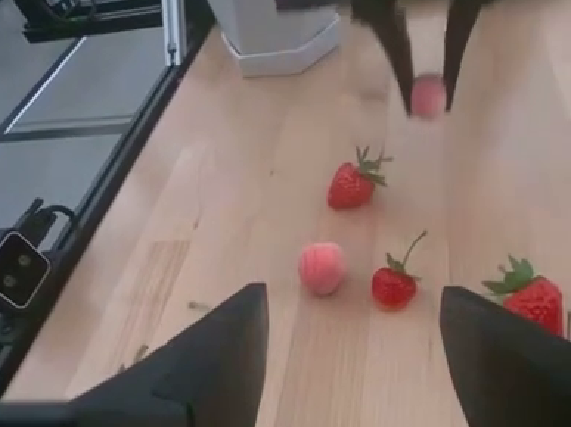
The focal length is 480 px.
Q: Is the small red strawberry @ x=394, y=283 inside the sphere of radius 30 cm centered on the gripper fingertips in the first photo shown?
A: Yes.
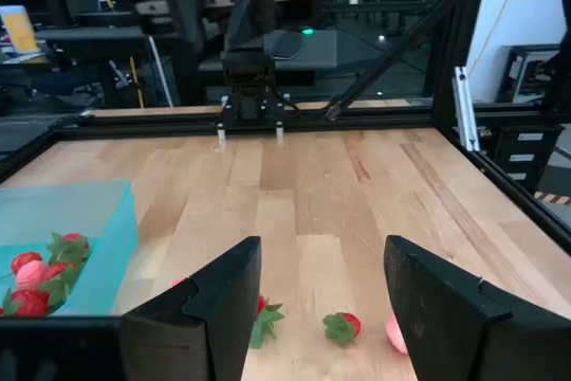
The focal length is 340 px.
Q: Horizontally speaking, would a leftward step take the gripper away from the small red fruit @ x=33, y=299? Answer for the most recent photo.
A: No.
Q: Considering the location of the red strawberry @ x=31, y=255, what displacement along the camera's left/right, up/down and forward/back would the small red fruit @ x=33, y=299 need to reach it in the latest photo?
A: 4.2 cm left, 2.8 cm up and 5.2 cm forward.
